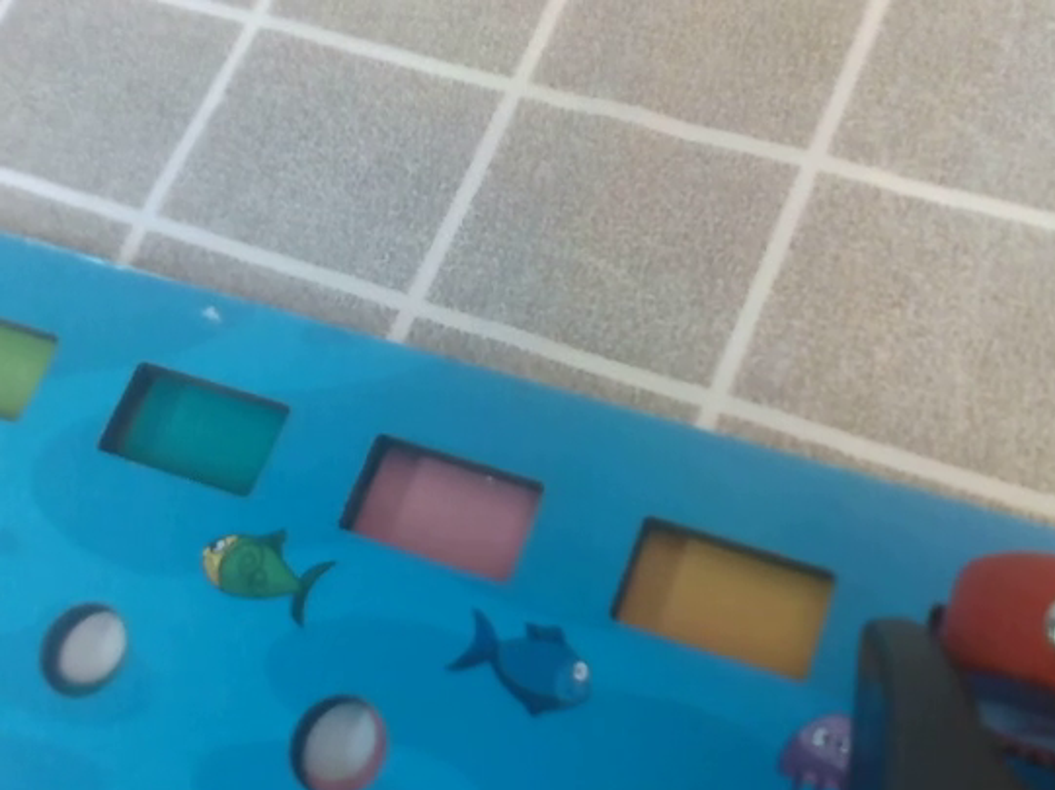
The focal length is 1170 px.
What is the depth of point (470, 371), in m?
0.163
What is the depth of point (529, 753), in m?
0.144
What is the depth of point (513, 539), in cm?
15.5
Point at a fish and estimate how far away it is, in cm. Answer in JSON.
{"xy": [535, 664], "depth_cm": 14.8}
